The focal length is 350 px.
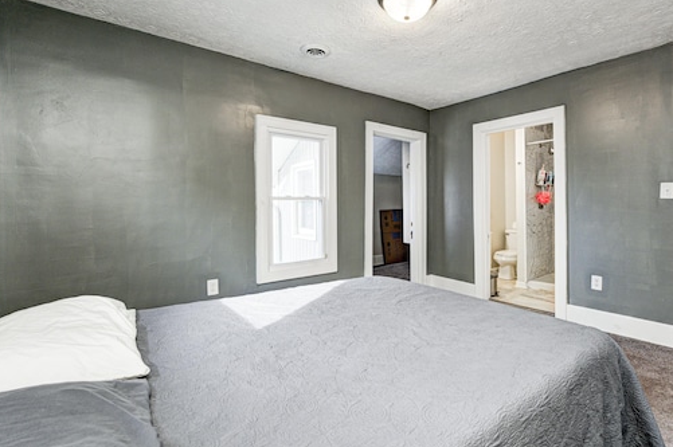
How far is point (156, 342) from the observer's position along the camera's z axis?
1.54m

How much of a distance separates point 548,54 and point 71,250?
3.87 m

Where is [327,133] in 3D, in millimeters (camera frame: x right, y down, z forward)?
(-76, -926, 3595)

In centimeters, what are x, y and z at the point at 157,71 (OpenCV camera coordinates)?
(-132, -114, 274)

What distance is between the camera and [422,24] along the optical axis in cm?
236

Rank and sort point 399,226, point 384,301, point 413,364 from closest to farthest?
point 413,364, point 384,301, point 399,226

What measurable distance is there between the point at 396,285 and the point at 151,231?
1.84m

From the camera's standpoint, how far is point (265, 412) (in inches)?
38.7

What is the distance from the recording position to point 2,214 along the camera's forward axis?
7.58 feet

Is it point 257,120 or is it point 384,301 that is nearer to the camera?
point 384,301

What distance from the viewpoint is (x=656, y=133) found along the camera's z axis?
8.65 feet

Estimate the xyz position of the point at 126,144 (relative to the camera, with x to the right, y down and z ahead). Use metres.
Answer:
(-1.46, -0.57, 2.65)

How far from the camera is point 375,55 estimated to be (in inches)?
115

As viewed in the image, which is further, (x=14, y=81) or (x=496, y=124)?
(x=496, y=124)

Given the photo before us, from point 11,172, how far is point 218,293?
151 cm

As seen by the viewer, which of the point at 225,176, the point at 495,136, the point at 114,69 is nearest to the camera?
the point at 114,69

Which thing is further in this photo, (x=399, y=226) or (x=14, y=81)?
(x=399, y=226)

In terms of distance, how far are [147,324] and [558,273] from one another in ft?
11.4

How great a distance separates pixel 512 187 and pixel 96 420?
5789 mm

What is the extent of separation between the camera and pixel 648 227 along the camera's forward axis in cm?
273

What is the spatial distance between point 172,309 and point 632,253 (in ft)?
11.6

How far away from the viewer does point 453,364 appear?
3.92 ft

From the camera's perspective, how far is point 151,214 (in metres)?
2.76
